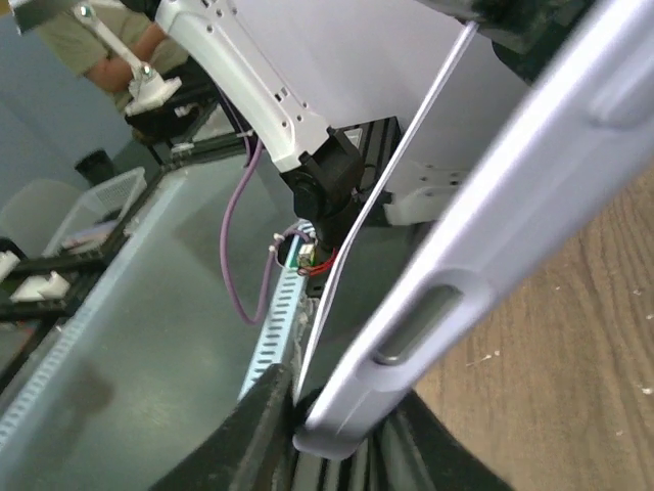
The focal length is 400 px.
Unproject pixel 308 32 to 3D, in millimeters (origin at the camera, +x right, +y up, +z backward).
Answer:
(-28, 351, -652)

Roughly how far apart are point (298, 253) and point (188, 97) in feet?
3.164

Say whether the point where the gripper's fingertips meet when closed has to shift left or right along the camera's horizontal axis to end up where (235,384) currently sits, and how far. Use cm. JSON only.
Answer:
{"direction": "left", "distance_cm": 10.2}

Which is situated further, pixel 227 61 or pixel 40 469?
pixel 40 469

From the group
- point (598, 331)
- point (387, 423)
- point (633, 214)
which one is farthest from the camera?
point (633, 214)

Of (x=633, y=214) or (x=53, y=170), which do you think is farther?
(x=53, y=170)

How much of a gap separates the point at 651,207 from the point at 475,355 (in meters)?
0.249

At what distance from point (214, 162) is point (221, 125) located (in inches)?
7.39

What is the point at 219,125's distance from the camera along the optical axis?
1.023 m

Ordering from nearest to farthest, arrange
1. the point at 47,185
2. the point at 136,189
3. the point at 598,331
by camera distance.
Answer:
the point at 598,331
the point at 136,189
the point at 47,185

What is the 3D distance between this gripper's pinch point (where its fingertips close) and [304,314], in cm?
38.7

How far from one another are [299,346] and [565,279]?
28.4 cm

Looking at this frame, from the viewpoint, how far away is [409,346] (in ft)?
0.188

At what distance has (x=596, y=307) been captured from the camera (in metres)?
0.362

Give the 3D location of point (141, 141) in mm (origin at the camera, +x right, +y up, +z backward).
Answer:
(-723, 408, -1561)

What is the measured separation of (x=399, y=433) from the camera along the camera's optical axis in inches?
2.53

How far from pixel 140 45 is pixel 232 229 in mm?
1069

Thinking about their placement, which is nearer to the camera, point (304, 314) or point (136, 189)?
point (304, 314)

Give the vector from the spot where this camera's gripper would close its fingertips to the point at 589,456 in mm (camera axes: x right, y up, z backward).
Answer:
(193, -121, -195)

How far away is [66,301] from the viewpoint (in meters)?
0.664

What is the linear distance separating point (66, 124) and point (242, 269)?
10.603ft

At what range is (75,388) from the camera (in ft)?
1.760

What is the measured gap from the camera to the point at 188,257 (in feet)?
2.156

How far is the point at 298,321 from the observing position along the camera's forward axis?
0.474m

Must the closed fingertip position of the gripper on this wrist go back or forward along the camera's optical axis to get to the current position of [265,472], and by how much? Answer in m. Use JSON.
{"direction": "back", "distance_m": 0.038}

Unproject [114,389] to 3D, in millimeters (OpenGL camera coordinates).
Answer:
(-270, -185, -508)

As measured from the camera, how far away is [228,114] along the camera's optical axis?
78.2 centimetres
